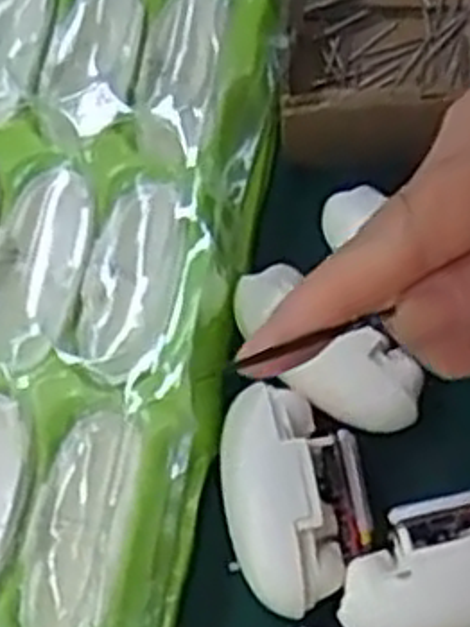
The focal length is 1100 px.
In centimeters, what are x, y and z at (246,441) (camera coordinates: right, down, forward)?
(0.4, 3.8, 32.6)

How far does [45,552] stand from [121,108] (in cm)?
14.3

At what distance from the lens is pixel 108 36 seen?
0.370 metres

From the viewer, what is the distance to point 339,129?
1.215 ft

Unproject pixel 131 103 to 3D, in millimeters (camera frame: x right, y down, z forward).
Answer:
(-33, -69, 362)

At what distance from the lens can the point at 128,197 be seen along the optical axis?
1.139 feet

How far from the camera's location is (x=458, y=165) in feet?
0.739

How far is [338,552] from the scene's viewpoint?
31.5 centimetres

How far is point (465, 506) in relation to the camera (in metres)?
0.316

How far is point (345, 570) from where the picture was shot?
0.313 metres

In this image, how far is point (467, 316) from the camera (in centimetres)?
22.8

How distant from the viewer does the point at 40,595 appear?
31.1 centimetres

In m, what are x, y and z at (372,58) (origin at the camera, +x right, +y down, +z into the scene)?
(0.049, -0.091, 0.386)
